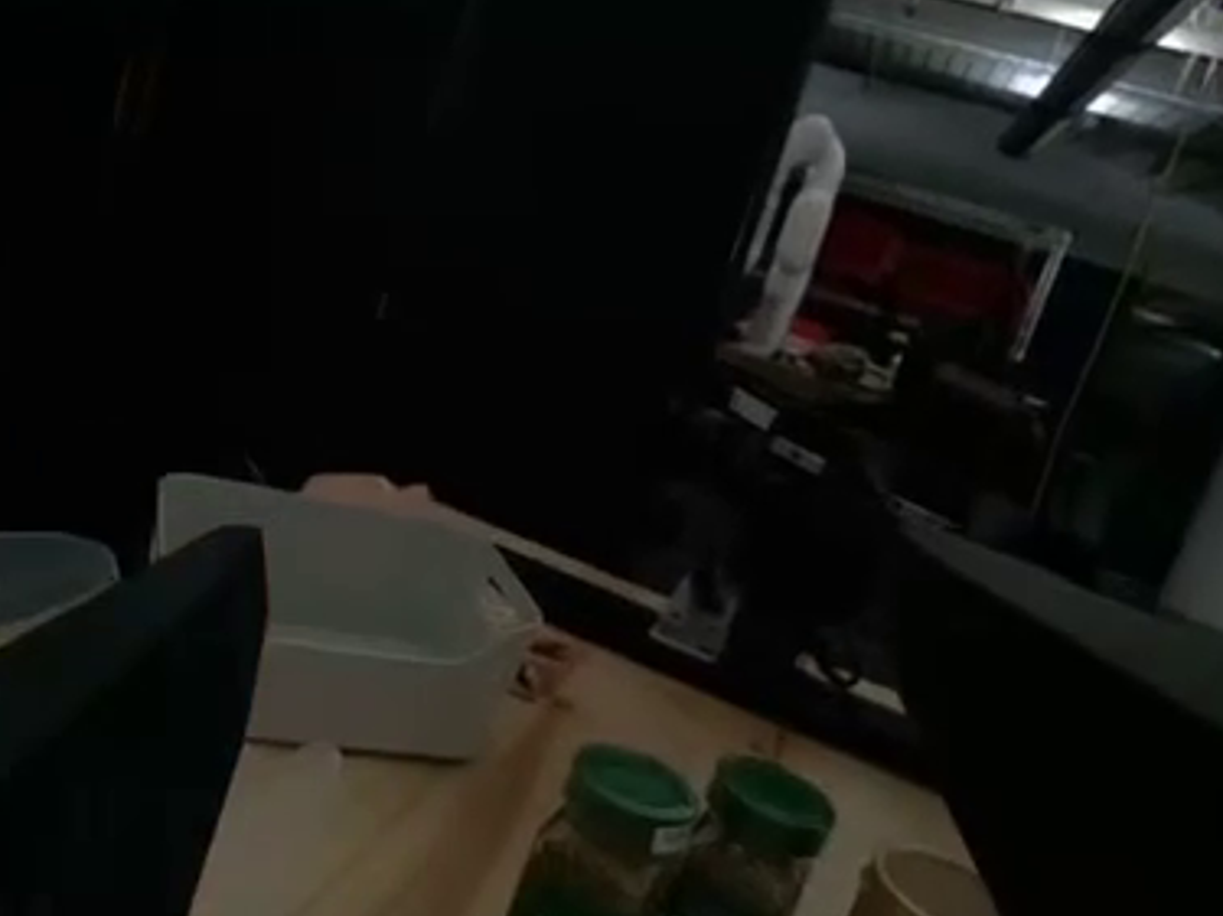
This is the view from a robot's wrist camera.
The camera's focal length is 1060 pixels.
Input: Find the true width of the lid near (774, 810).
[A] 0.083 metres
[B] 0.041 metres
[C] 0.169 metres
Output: [B]
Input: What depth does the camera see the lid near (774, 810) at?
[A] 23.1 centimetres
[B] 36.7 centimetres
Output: [B]
